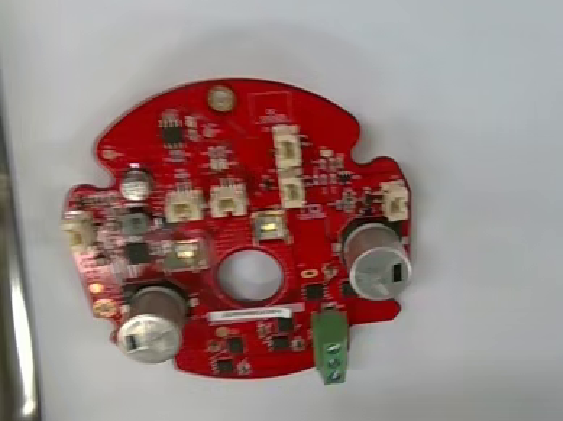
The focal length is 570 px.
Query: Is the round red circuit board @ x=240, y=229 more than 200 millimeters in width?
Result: nope
